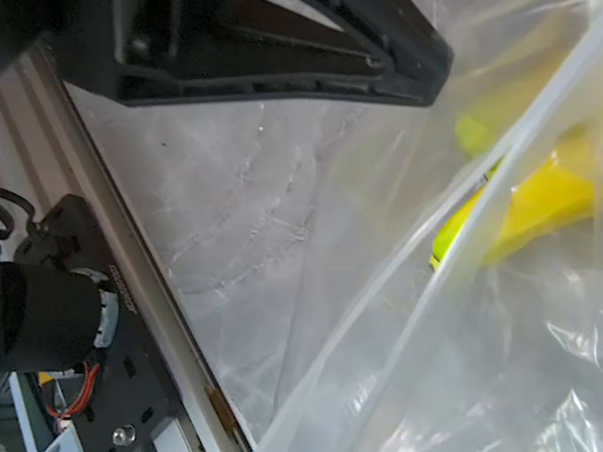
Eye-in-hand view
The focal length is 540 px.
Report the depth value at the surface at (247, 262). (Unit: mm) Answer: Around 386 mm.
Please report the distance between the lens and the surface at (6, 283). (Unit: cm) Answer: The camera is 38.9 cm from the surface at (6, 283).
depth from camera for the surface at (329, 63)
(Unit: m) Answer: Approximately 0.136 m.
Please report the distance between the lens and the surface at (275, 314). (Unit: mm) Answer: Roughly 365 mm from the viewpoint.
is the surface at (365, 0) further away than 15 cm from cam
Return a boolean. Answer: false
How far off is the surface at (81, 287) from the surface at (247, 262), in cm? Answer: About 11.1 cm, straight-line.
